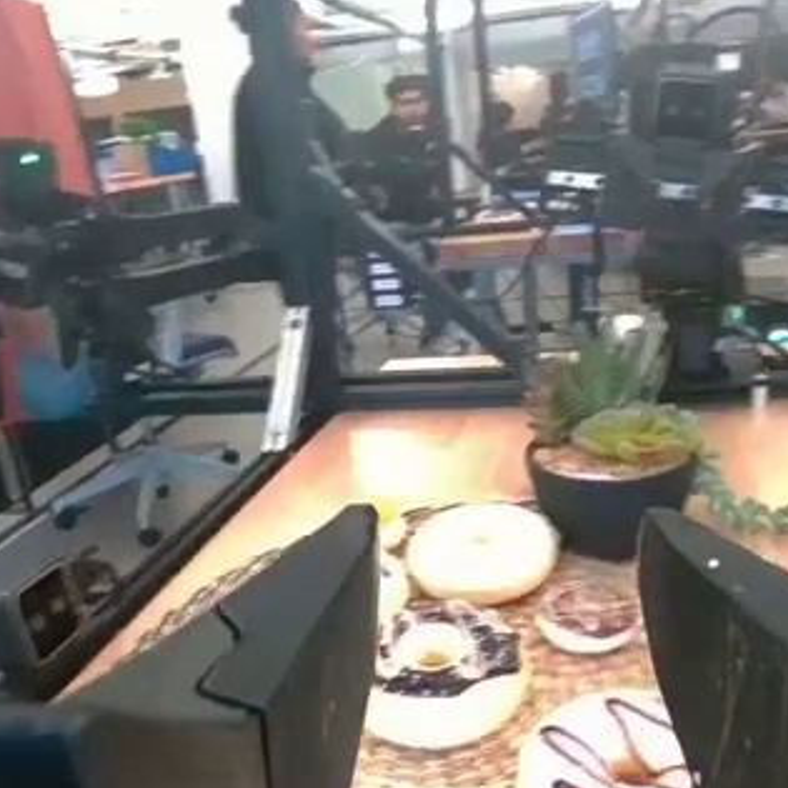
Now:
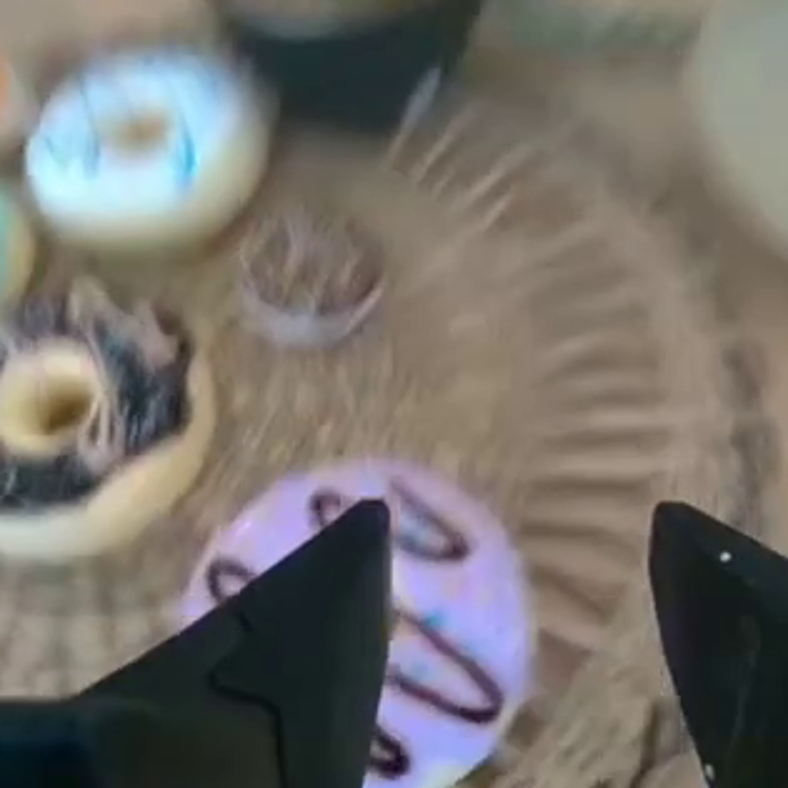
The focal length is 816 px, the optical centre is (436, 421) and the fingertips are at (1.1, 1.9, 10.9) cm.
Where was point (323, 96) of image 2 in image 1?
[592, 524]
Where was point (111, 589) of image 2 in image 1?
[456, 772]
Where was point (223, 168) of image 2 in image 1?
[530, 558]
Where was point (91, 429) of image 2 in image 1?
[463, 660]
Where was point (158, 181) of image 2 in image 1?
[493, 559]
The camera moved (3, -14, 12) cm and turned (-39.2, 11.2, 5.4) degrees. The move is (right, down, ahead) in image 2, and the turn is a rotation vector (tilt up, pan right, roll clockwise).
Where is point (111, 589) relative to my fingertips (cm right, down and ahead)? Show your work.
Same point in image 1: (456, 772)
Lens distortion: small
Without the rotation = (456, 772) rotated by (39.2, -11.2, -5.4) degrees = (297, 192)
Disparity in y = 192 - 589 = -397 px
Pixels from centre = 192 - 421 = -229 px
Depth = (focal length * move down - pixels from centre * move ahead) / disparity = (816 * (-14) - (-229) * 12) / (-397) = (-11424 - (-2748)) / (-397) = -8676 / (-397) = 21.9 cm
Right of the camera = (x - centre x) * depth / focal length = (111 - 436) * 21.9 / 816 = -8.7 cm
Down from the camera = (y - centre y) * depth / focal length = (589 - 421) * 21.9 / 816 = 4.5 cm
From the fingertips = (right, down, depth) - fingertips = (-8.7, 4.5, 21.9) - (1.1, 1.9, 10.9) = (-9.8, 2.6, 11.0) cm
Is that point where the fingertips would close? no
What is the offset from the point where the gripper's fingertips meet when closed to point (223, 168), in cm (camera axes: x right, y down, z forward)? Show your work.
Same point in image 1: (530, 558)
Lens distortion: small
Without the rotation = (530, 558) rotated by (39.2, -11.2, -5.4) degrees = (349, -47)
Disparity in y = -47 - 168 = -215 px
Pixels from centre = -47 - 421 = -468 px
Depth = (focal length * move down - pixels from centre * move ahead) / disparity = (816 * (-14) - (-468) * 12) / (-215) = (-11424 - (-5616)) / (-215) = -5808 / (-215) = 27.0 cm
Right of the camera = (x - centre x) * depth / focal length = (223 - 436) * 27.0 / 816 = -7.0 cm
Down from the camera = (y - centre y) * depth / focal length = (168 - 421) * 27.0 / 816 = -8.4 cm
From the fingertips = (right, down, depth) - fingertips = (-7.0, -8.4, 27.0) - (1.1, 1.9, 10.9) = (-8.1, -10.3, 16.1) cm
Is that point where the fingertips would close? no
